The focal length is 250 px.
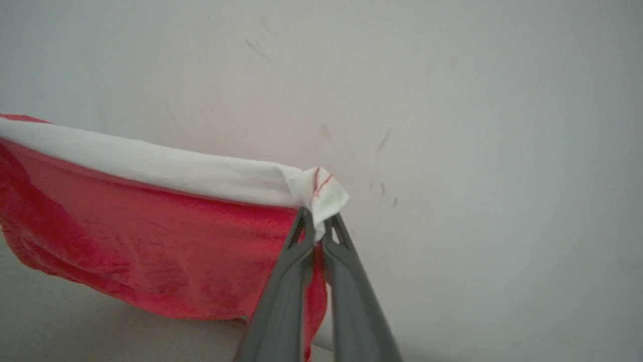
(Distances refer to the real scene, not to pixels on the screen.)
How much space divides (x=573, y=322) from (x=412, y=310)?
20.9cm

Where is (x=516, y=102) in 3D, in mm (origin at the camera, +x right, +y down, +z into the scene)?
(173, -69, 211)

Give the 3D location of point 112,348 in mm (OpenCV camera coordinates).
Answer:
(-244, 197, 277)

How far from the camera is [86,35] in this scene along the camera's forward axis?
0.276 meters

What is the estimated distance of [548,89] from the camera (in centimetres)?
20.0

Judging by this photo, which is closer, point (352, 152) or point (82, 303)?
point (352, 152)

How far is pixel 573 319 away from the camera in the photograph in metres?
0.308

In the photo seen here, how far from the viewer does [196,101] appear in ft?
0.931

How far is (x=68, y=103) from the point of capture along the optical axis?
0.332 meters

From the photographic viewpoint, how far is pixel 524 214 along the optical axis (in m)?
0.257

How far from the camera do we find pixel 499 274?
0.987 feet

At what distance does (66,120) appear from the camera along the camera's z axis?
35.0cm

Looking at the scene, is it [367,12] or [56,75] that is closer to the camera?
[367,12]

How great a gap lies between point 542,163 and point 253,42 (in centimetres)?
30.1

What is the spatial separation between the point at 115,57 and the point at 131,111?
6.5 centimetres

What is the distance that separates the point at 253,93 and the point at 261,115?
24 mm

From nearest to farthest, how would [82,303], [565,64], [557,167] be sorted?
[565,64] → [557,167] → [82,303]

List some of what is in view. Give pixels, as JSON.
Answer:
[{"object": "garment", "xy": [150, 246]}, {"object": "white band", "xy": [165, 171]}]
